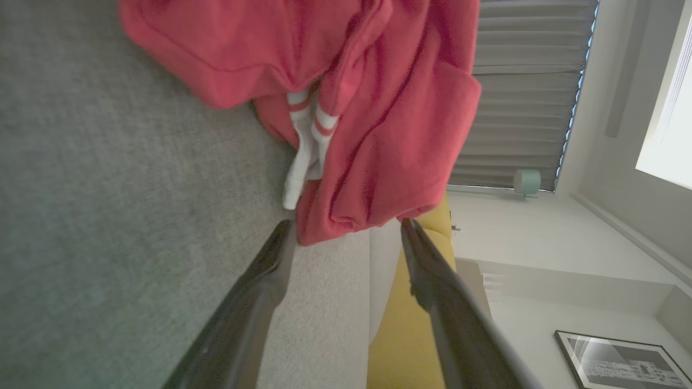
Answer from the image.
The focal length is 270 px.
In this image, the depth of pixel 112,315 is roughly 7.7 centimetres.
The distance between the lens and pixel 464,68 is 10.5 centimetres.
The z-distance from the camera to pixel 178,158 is 9.1 centimetres.
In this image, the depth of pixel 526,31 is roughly 281.2 centimetres.
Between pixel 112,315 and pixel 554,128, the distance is 408.5 centimetres.
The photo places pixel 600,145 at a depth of 286.3 centimetres.
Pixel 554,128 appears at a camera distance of 309.7 centimetres.
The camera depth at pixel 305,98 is 11.4 centimetres.
